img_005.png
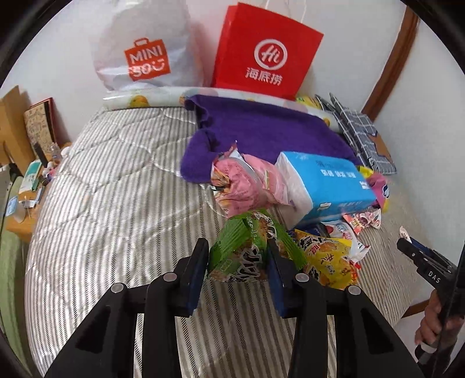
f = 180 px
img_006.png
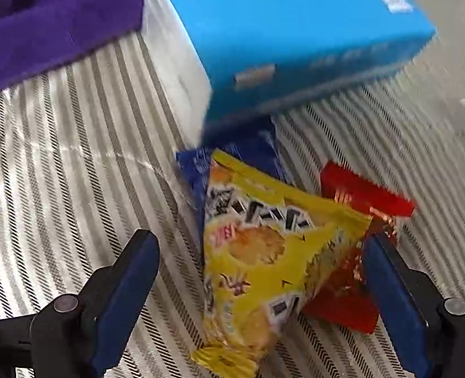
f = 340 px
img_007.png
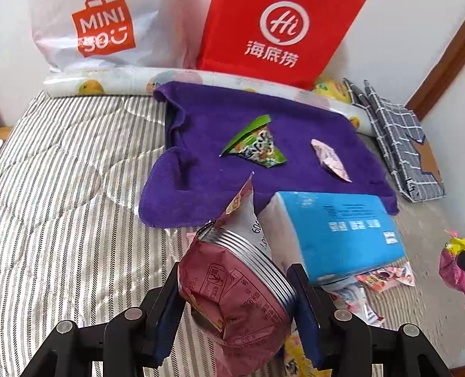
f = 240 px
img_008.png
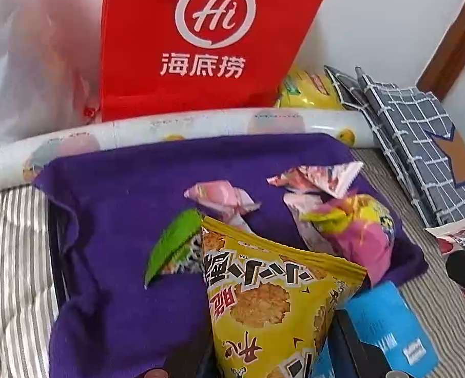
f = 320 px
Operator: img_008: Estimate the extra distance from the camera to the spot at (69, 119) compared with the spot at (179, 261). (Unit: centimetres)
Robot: 9.1 cm.
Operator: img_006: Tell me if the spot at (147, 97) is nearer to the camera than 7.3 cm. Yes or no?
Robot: No.
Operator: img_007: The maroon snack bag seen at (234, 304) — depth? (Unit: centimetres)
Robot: 8.0 cm.
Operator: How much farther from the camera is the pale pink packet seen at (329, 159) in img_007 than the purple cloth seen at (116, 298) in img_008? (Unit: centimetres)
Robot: 10.9 cm.
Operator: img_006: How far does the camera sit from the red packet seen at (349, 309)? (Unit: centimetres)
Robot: 14.8 cm.
